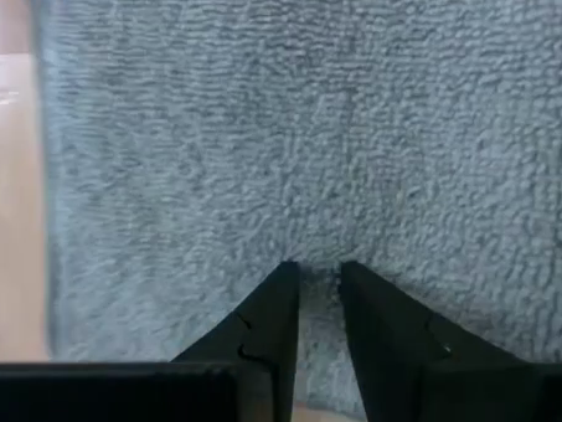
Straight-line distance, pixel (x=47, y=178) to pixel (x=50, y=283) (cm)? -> Approximately 3.4 cm.
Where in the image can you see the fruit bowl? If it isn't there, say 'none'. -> none
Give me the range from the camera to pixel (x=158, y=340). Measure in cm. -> Approximately 12.4 cm.
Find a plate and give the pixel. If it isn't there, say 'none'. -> none
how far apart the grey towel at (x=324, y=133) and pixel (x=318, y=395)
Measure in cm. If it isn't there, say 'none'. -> Approximately 7.4 cm.
